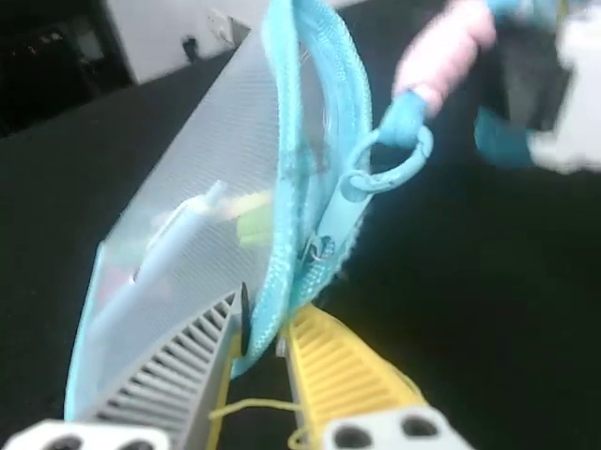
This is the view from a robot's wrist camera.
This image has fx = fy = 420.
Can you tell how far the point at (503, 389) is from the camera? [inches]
9.4

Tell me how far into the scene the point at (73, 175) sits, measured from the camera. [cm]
43.2

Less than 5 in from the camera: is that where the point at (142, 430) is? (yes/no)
yes

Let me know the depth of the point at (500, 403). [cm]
23.5

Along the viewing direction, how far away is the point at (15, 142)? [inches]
19.2

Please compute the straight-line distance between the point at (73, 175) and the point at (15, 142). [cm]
12.2

